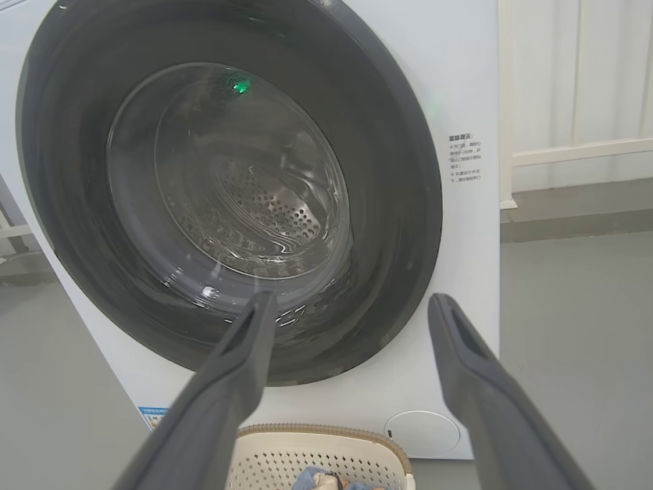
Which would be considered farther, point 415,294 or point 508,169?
point 508,169

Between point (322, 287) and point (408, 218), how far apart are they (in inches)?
5.94

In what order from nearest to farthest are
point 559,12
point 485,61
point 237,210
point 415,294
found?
point 485,61 < point 415,294 < point 237,210 < point 559,12

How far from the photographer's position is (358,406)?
1.747ft

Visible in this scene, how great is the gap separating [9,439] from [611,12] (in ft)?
5.404

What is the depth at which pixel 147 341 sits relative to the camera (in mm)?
507

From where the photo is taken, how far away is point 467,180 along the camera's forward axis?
14.04 inches

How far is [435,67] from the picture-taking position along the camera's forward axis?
0.318m

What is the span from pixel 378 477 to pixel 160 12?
0.568m

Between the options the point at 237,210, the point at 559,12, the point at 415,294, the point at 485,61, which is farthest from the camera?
the point at 559,12

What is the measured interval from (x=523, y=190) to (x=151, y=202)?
1069mm

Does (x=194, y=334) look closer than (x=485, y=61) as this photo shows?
No

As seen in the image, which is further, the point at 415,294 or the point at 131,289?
the point at 131,289

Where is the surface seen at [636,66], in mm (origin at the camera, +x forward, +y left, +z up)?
(903, -779, 447)

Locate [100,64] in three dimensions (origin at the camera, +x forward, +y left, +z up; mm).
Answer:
(366, 215, 172)

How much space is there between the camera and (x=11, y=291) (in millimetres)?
1460

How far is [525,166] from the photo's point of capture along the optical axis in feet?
3.653

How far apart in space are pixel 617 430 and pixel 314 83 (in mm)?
649

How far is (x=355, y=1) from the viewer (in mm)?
307

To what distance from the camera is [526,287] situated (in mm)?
890

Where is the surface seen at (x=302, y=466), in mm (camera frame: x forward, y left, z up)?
(543, 33, -315)

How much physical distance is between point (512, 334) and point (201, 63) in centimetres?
73.3

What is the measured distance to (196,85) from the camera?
0.390 m
